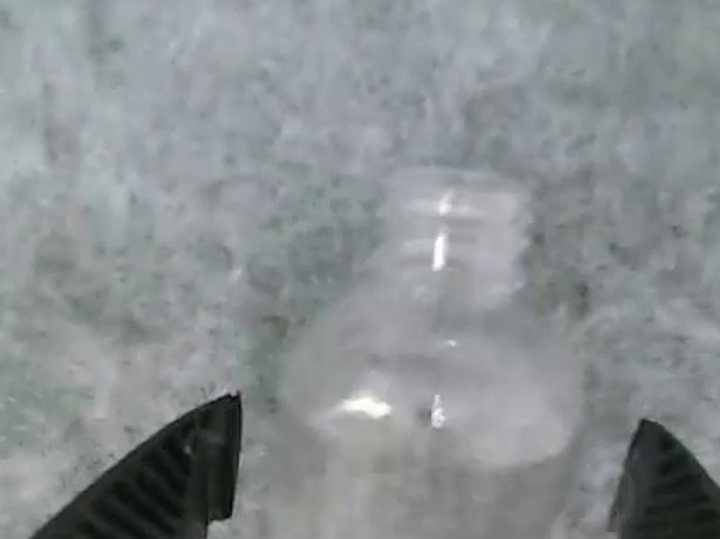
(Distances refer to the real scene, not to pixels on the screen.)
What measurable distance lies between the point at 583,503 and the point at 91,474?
0.09m

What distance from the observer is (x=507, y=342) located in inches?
4.88

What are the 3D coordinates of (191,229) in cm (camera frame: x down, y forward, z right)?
(-0.6, 12.1, -2.6)

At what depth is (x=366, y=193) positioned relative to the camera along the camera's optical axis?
0.12 meters

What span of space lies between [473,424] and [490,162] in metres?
0.04

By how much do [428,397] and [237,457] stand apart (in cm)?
3.2

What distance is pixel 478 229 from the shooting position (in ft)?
0.40

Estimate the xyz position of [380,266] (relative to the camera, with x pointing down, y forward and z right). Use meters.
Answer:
(0.000, 0.124, 0.003)

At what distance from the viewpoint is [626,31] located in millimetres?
119

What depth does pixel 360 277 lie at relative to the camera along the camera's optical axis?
0.410ft

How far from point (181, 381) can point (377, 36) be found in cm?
6.3

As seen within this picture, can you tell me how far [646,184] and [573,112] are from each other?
1.7 cm

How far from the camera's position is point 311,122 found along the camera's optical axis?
0.12 metres

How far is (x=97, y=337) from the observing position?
124 millimetres

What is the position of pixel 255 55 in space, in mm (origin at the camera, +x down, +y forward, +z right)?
(-31, 115, -15)

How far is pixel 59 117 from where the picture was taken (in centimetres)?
11.4

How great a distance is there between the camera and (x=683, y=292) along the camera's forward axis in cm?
13.2

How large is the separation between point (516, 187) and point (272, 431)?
0.06 m
